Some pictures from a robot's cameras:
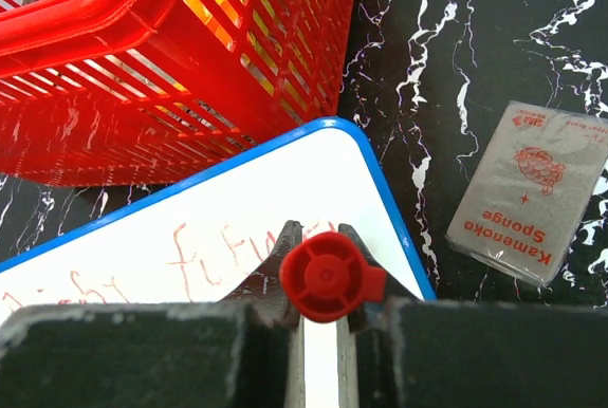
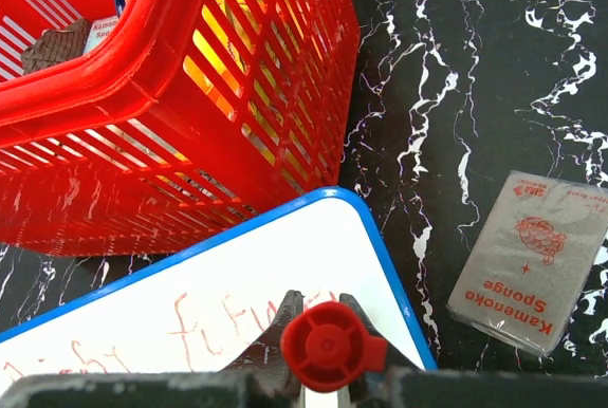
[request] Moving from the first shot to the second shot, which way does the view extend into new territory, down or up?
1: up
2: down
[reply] 1
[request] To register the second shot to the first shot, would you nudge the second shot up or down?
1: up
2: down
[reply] 1
